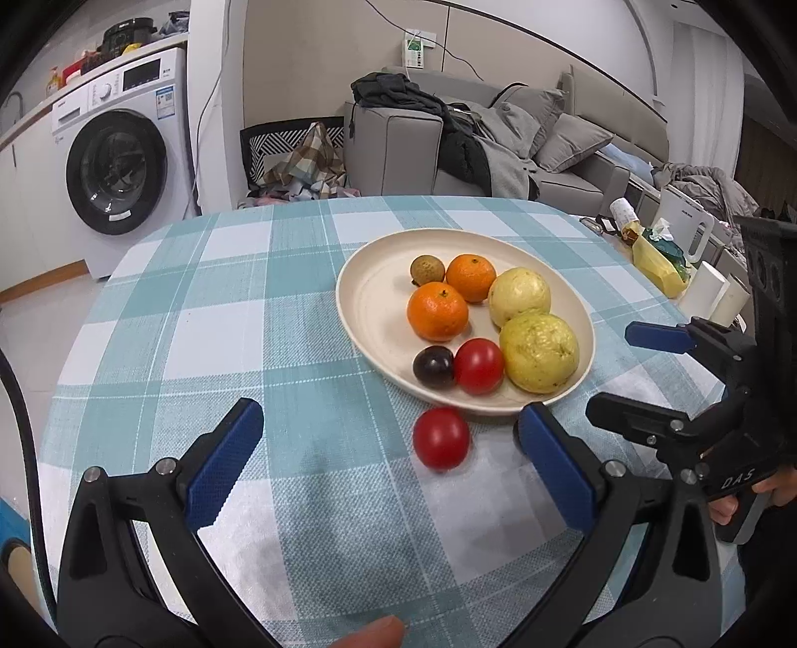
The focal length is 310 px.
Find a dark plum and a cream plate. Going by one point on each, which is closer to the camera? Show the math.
Dark plum: at (434, 368), depth: about 16.7 cm
Cream plate: at (379, 279), depth: about 24.8 cm
Compare the depths: 16.7 < 24.8
Closer: dark plum
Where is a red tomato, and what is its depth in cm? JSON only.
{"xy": [478, 365], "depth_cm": 16.2}
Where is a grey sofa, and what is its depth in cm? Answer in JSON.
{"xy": [458, 184], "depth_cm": 93.0}
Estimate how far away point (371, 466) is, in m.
0.142
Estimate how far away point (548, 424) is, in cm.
8.9
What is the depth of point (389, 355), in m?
0.194
